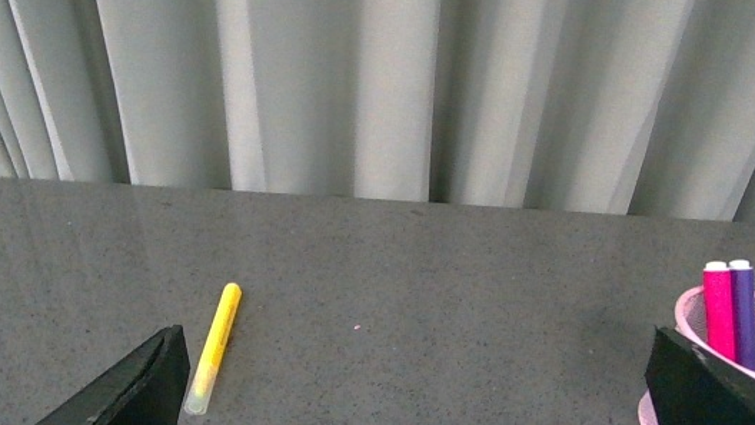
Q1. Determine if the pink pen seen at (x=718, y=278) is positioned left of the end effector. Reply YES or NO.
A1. NO

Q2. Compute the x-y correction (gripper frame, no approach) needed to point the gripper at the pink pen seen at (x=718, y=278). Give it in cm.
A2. Move the gripper 22 centimeters right and 14 centimeters down.

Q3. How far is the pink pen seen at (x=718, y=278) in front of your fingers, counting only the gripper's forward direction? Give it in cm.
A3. It's 22 centimeters.

